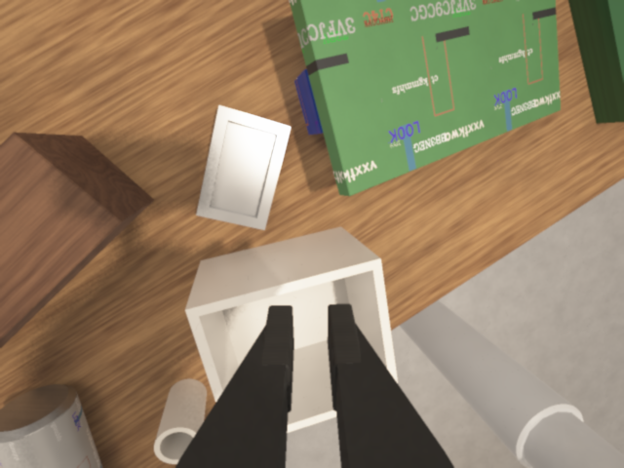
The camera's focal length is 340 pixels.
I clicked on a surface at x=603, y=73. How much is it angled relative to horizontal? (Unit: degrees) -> 90°.
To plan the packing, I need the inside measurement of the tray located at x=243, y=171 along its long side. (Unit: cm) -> 6.3 cm.
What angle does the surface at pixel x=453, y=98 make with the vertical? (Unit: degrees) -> 75°.
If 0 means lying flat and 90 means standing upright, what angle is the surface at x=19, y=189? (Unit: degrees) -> 0°.
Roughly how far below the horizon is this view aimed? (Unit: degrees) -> 71°.
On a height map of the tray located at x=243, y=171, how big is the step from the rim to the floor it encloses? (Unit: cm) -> 0.8 cm.
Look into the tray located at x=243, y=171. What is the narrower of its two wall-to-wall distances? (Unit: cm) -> 3.6 cm.
